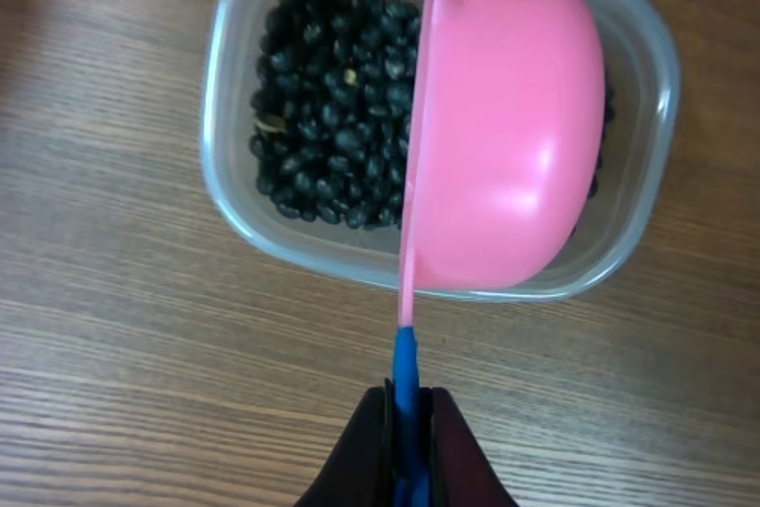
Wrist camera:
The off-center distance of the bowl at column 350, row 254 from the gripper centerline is 2 cm left.
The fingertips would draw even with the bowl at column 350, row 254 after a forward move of 9 cm.
